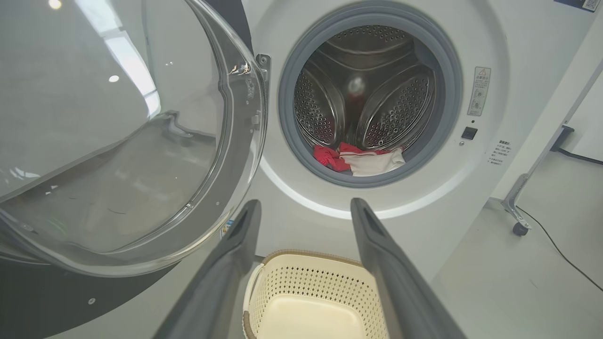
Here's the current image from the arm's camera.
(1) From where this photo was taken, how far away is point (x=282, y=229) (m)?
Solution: about 0.501 metres
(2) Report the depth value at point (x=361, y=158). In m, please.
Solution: about 0.485 metres
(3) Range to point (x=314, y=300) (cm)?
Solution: about 55.5 centimetres
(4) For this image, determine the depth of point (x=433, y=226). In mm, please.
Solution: about 493 millimetres
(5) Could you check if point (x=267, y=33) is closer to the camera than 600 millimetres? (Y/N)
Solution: Y
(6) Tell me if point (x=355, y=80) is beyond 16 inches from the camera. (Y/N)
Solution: Y
